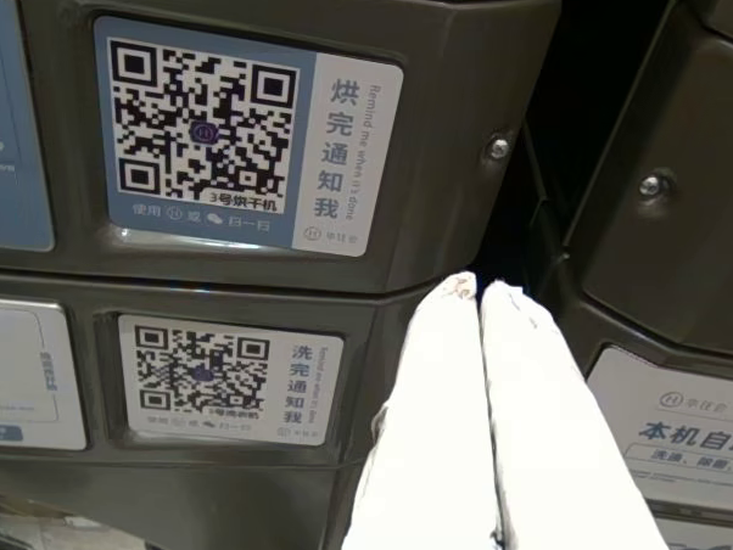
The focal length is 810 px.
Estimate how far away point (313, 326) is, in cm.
35.5
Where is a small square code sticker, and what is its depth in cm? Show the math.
Position in the image: (228, 383)
Opposite edges: (124, 374), (336, 388)
Apparent span = sqrt((336 - 124)^2 + (388 - 374)^2) = 212 px
True span ≈ 9.8 cm
Depth = focal length * true span / apparent span = 810 * 9.8 / 212 = 37.4 cm
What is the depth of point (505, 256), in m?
0.421
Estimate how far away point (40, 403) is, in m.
0.378
